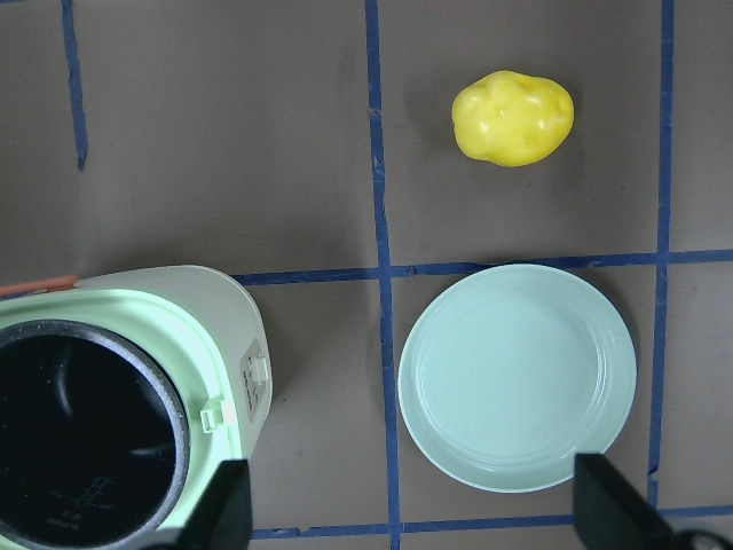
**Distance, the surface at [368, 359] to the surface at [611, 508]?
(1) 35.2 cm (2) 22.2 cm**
1

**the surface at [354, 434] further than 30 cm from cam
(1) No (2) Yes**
2

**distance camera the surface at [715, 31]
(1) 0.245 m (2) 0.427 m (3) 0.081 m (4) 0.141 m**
2

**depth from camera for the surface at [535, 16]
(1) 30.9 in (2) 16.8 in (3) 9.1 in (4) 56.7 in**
2

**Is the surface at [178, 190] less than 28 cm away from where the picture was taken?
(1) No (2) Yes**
1

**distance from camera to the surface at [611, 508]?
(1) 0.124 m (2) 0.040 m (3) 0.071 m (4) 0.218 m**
1

